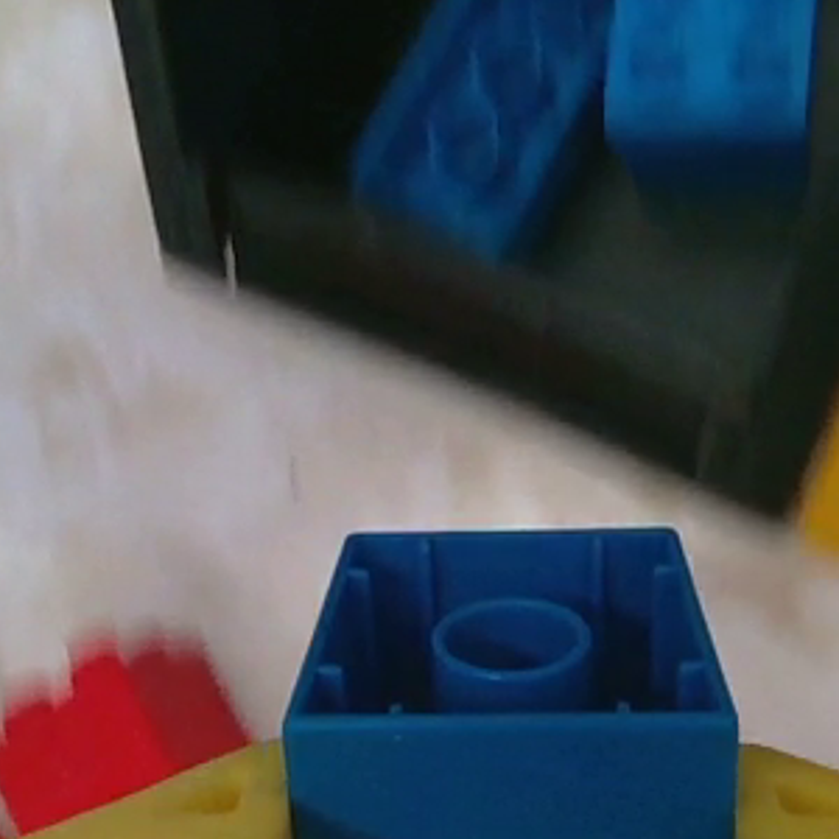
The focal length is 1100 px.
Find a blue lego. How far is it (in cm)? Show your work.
Position in the image: (711, 34)
Opposite edges: (611, 42), (812, 56)
Span in the image = sqrt((812 - 611)**2 + (56 - 42)**2) = 201 px
Actual span ~ 3.1 cm
Distance = focal length * actual span / span in the image = 1100 * 3.1 / 201 = 17.0 cm
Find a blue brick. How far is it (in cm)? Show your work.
Position in the image: (513, 748)
Opposite edges: (289, 788), (734, 788)
Span in the image = 734 - 289 = 445 px
Actual span ~ 3.1 cm
Distance = focal length * actual span / span in the image = 1100 * 3.1 / 445 = 7.7 cm
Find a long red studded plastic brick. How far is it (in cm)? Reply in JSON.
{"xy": [141, 714], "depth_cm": 18.8}
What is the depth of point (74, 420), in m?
0.238
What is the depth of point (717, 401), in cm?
15.8
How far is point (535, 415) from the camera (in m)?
0.179
